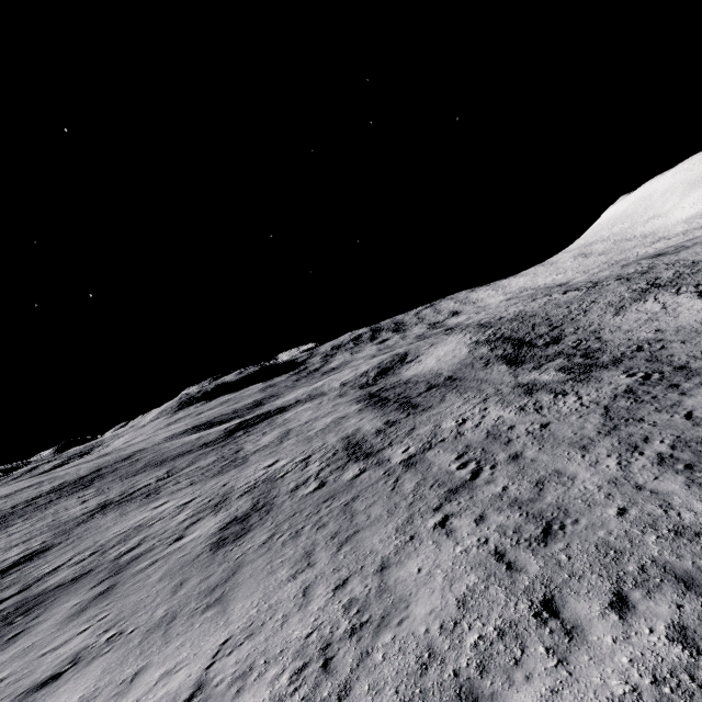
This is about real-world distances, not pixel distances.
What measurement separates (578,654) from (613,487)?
5.37 m

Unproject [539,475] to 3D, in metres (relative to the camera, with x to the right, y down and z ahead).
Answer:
(5.96, 3.95, 11.12)

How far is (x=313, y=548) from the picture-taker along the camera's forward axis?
37.1ft

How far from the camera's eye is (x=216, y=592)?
35.0 ft

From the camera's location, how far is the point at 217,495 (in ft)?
71.1

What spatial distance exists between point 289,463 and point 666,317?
1317 inches

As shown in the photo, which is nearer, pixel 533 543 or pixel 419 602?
pixel 419 602

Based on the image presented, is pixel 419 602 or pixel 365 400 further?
pixel 365 400

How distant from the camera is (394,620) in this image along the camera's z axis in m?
7.00

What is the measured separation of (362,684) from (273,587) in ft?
16.0

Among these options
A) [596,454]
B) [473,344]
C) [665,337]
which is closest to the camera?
[596,454]

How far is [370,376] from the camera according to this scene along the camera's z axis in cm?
5634

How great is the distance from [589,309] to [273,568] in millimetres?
46981

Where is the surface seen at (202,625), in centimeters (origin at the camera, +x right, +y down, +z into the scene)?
(-391, 723, 924)

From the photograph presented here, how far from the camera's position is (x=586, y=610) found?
19.0ft

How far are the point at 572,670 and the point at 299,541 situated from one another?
900cm

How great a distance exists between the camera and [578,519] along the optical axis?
825 centimetres

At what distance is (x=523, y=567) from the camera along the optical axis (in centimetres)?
725

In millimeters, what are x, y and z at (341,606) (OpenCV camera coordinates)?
(-213, 5812, 8000)

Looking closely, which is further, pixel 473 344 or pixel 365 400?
pixel 473 344

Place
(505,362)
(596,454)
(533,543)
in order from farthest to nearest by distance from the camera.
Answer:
(505,362)
(596,454)
(533,543)

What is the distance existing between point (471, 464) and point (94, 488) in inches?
1583

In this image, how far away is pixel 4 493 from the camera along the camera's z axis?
2135 inches
